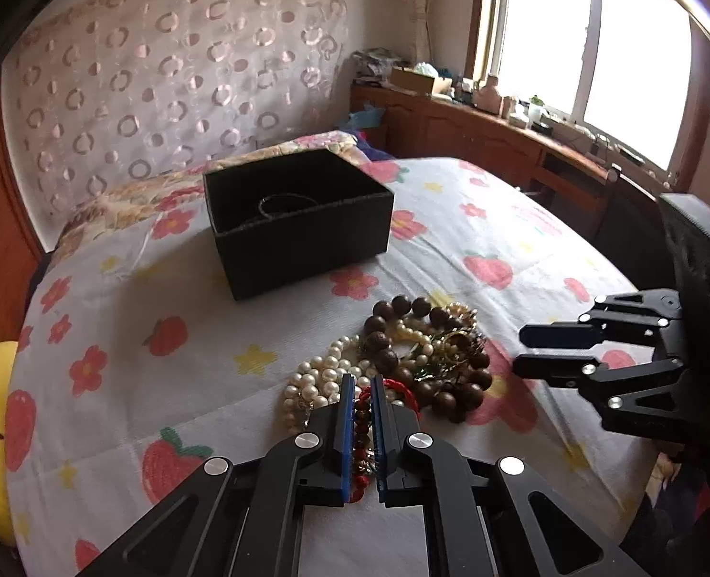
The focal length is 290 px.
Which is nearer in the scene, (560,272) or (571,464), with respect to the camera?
(571,464)

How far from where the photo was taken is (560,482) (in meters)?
0.110

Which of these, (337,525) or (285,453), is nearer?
(285,453)

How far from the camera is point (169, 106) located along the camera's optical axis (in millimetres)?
1283

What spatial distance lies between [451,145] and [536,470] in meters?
1.634

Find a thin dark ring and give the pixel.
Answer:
[287, 205]

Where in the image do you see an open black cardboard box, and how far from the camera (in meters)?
[306, 251], 0.200 meters

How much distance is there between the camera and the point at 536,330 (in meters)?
0.166

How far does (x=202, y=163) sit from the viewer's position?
1673 mm

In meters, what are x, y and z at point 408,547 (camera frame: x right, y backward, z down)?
(0.024, -0.095, 0.118)

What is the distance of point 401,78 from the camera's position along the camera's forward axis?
149.9cm

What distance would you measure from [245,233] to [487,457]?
188mm

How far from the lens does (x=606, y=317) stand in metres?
0.140

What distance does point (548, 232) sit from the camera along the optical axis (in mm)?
309

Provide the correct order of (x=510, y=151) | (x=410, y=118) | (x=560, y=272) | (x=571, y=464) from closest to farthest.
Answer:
(x=571, y=464), (x=560, y=272), (x=510, y=151), (x=410, y=118)

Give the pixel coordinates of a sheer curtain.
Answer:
(139, 96)

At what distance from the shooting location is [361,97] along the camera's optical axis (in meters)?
1.829

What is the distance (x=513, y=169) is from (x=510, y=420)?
4.523 feet

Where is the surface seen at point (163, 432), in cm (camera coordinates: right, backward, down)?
(-11.0, -12.5, 7.9)

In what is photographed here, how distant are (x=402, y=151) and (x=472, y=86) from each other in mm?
661
